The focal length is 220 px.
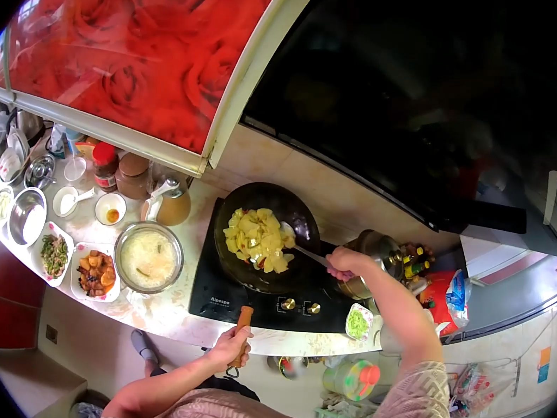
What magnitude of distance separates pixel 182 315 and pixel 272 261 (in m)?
0.321

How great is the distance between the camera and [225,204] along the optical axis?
58.2 cm

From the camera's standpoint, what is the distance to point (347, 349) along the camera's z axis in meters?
0.689

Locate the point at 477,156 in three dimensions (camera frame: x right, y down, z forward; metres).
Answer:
(0.863, -0.227, 0.622)

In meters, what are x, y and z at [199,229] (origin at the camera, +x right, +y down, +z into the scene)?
(-0.258, 0.067, 0.679)

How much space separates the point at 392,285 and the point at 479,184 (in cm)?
80.1

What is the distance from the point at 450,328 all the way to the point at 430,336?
25.51 inches

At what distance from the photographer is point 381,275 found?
1.191 ft

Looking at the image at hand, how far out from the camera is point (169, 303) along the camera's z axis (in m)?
0.531

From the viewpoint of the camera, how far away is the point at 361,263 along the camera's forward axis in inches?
16.65

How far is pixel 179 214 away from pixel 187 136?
53.7 cm

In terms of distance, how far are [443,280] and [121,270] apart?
1.176 meters

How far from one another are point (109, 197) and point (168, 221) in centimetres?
22.4

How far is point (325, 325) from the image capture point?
0.822 metres

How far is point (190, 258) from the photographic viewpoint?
0.615 metres

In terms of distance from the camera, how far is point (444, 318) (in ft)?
1.979

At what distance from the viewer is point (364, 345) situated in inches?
28.37

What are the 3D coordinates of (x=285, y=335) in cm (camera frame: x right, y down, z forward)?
(2.2, 41.9, 63.3)
